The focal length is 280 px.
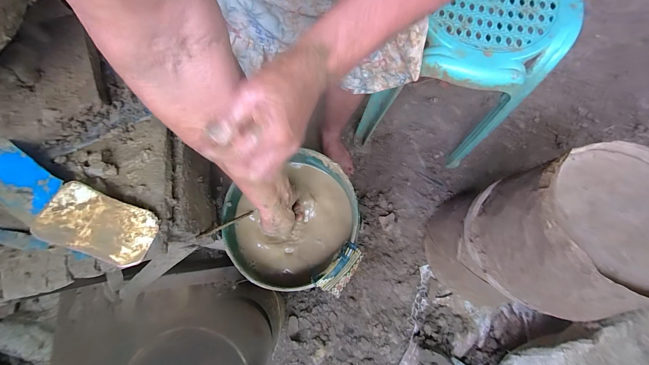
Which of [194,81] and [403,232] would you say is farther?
[403,232]

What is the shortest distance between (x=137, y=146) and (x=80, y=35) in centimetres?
18.4

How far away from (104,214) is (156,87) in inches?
7.21

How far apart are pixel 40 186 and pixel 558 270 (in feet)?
2.149

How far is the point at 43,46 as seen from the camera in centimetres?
36.0

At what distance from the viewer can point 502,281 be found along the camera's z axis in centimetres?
45.1

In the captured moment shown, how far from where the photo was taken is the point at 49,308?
0.753 meters

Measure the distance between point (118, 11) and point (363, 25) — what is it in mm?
170

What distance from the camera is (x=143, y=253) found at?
303 mm

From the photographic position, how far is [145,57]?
0.645ft

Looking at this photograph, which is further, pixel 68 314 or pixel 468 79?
pixel 68 314

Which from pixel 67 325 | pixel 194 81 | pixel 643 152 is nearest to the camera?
pixel 194 81

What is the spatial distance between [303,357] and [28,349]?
0.736 metres

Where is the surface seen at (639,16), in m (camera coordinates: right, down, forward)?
(1.087, -0.575, 0.951)

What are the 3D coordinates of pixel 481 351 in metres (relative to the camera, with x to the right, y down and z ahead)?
(0.417, 0.451, 0.733)

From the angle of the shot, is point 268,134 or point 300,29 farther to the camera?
point 300,29

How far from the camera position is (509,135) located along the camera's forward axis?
88.1 cm

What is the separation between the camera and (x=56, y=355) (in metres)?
0.677

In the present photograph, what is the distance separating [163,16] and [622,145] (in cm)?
57.5

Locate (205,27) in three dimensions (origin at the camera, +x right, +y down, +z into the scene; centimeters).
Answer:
(-9.0, -11.8, 21.0)

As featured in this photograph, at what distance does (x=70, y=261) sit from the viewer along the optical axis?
318 millimetres

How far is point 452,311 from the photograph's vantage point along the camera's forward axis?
0.736m

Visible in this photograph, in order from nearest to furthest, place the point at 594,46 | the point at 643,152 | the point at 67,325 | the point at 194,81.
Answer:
1. the point at 194,81
2. the point at 643,152
3. the point at 67,325
4. the point at 594,46
